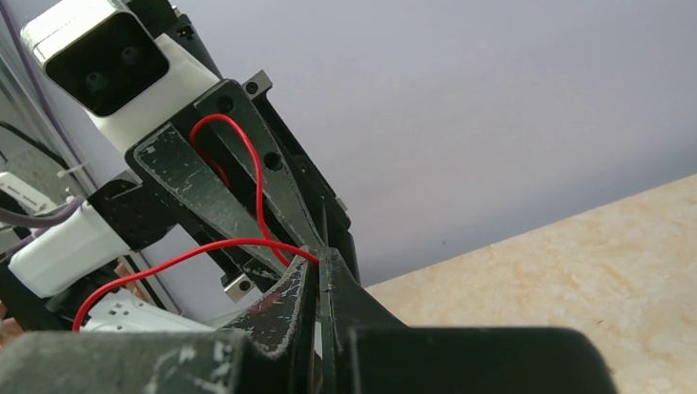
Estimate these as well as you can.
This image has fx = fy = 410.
### Please report the distance between the lens and the point at [194, 271]. Give it in centimeters. Just the number.
72.8

### How far away from the viewer does the point at [324, 121] sit? Give it in centimeters. Just the number.
63.3

### Find the distance between the point at [651, 150] and the camera. Give it in centimeters. Just the number.
69.8

### distance from camera to the point at [641, 138]? Give it in centimeters. Just the number.
68.7

### Report the point-to-point distance between the point at [382, 5] and the point at [641, 138]. Give it in centimeters. Just the number.
47.8

### Compare the depth of the point at [405, 389] and the point at [382, 5]; which is closer to the camera?
point at [405, 389]

### Checking: how far is the point at [405, 389] from the point at [604, 92]? Give it in centimeters. Just the number.
75.6

### Please report the distance between the lens and the point at [604, 92]. Give it in centimeters. Just the number.
65.2

